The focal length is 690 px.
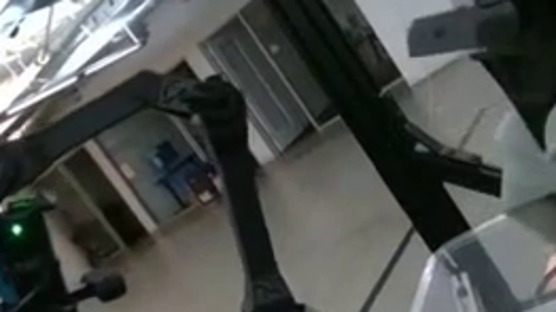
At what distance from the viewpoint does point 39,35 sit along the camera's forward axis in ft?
17.397

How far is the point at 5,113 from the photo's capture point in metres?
5.220

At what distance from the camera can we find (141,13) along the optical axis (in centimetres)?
560.0

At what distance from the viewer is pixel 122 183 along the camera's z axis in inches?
208.11

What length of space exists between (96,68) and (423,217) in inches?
203.17

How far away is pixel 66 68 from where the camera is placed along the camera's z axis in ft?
17.718

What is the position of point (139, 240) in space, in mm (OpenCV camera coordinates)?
(-1108, 678, 5352)

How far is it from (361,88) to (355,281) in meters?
3.346

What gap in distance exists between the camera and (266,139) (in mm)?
5948

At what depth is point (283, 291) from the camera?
0.811 m

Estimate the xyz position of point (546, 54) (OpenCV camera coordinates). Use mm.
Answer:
(157, -58, 420)

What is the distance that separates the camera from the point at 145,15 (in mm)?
5632

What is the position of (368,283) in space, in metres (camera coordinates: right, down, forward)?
(0.492, 0.706, 3.747)

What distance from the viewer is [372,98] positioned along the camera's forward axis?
25.68 inches
